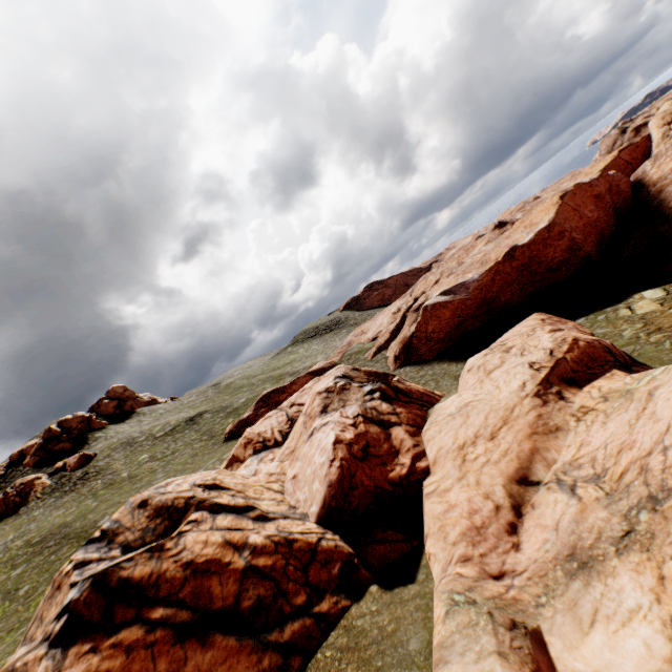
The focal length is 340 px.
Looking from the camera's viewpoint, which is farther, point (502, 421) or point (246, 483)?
point (246, 483)

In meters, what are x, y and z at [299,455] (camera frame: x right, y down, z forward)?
(-2.48, 8.17, 23.03)

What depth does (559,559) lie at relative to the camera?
11.0 meters

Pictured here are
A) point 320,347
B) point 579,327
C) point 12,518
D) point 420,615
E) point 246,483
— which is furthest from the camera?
point 320,347

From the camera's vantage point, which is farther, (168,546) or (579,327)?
(579,327)

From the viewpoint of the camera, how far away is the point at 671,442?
1006 cm

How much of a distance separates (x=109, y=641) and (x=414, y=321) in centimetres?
3409

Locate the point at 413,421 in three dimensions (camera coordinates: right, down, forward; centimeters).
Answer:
(490, 544, 2134)

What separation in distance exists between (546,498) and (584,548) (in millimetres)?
2441

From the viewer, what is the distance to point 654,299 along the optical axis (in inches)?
1032

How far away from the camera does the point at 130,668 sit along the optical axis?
11.3 metres

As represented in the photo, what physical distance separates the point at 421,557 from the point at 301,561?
5.22m

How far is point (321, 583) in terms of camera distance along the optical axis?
46.2 feet

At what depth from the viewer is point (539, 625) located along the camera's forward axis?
32.8ft

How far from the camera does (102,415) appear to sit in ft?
212

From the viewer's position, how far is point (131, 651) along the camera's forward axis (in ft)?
38.1

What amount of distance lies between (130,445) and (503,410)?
5170 centimetres

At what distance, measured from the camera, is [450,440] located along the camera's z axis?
59.1 feet

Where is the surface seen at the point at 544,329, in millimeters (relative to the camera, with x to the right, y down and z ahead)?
(14102, -462, 22734)

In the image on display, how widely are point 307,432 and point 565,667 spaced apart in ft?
58.1

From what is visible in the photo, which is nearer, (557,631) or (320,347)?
(557,631)

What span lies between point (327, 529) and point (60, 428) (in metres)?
59.7

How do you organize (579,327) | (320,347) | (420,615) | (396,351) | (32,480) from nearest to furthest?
(420,615) → (579,327) → (396,351) → (32,480) → (320,347)
